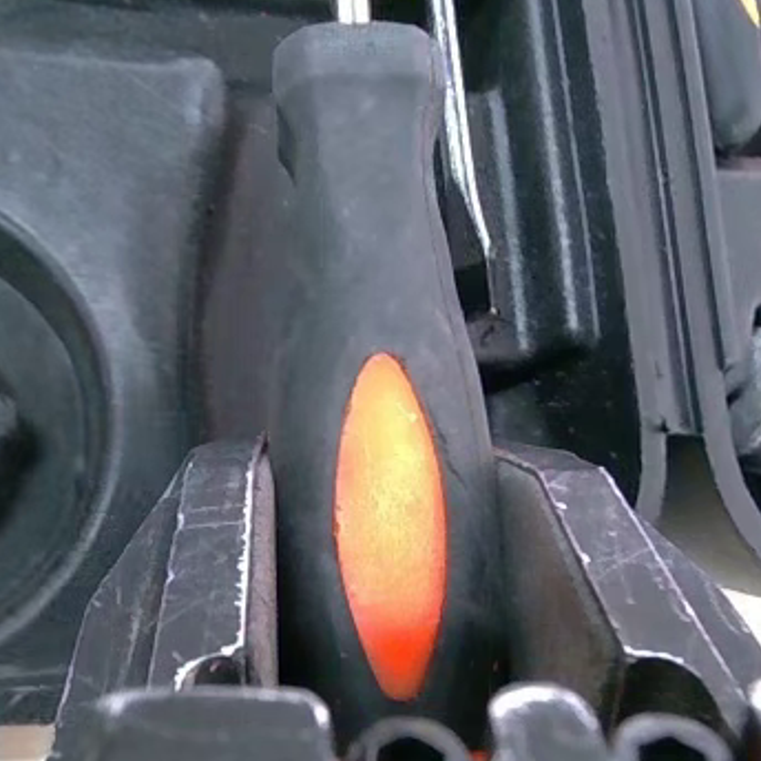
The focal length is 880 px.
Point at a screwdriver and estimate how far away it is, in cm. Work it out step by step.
Position in the image: (379, 423)
Edges: (283, 337), (462, 325)
Apparent size = sqrt((462 - 283)**2 + (337 - 325)**2) = 179 px
Actual size ~ 1.8 cm
Distance from the camera = focal length * actual size / apparent size = 880 * 1.8 / 179 = 8.8 cm
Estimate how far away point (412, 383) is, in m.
0.083
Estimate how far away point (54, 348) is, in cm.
10.1
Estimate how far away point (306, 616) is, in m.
0.078
